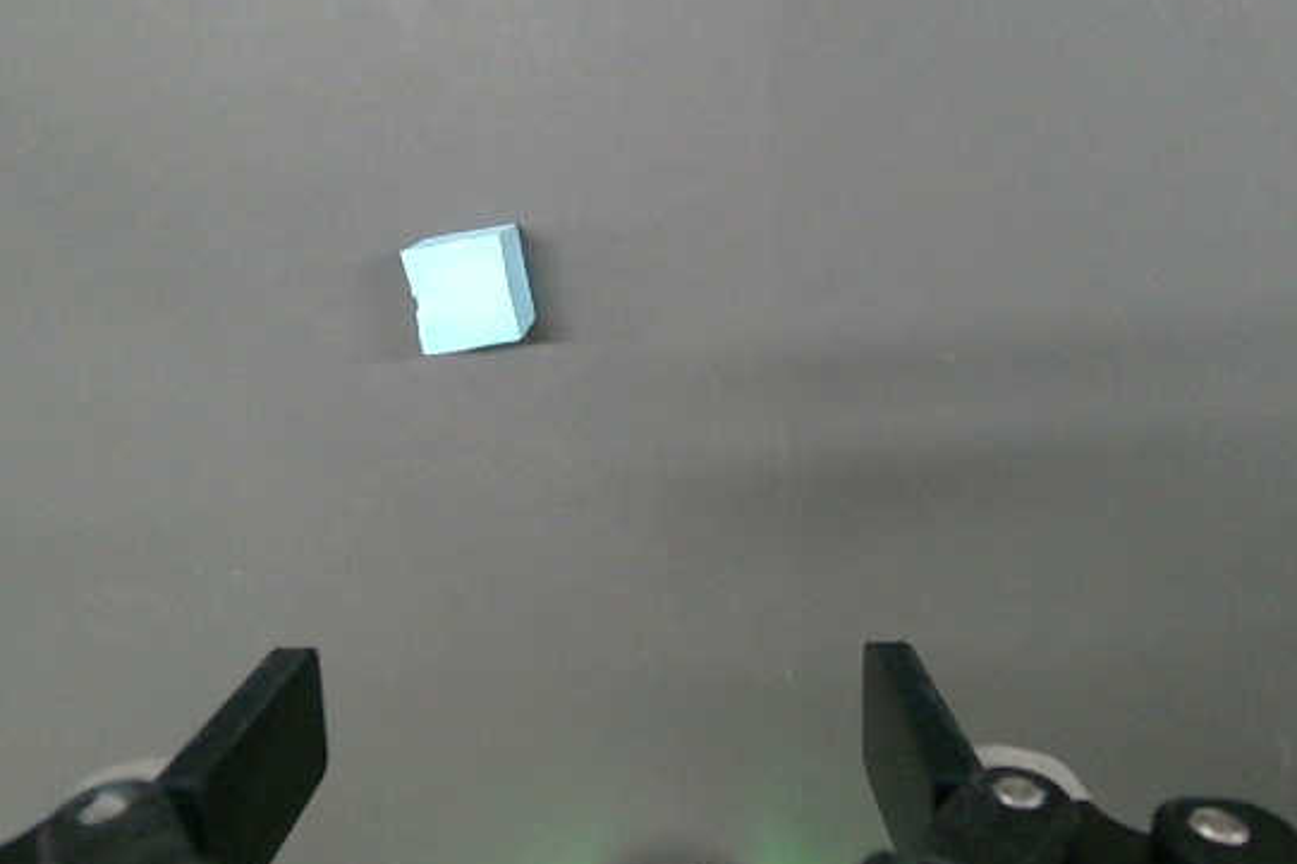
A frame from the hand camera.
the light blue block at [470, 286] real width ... 63 millimetres
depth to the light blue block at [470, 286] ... 533 millimetres
